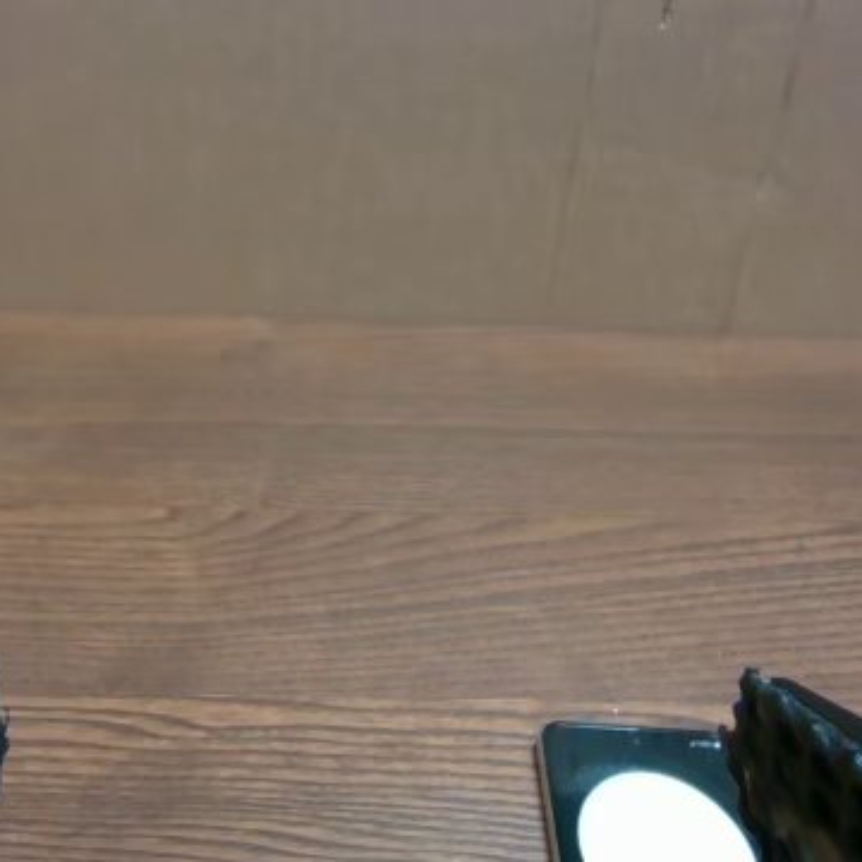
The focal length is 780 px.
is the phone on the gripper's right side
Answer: Yes
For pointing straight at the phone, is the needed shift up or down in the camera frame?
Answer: Down
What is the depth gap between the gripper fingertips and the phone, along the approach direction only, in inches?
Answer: 4.5 inches
